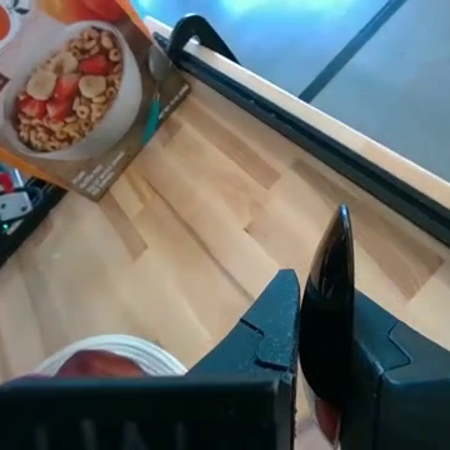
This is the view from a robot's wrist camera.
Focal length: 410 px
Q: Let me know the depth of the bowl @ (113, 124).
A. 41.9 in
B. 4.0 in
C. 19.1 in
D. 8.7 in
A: C. 19.1 in
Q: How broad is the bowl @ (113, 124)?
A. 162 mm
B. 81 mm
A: A. 162 mm
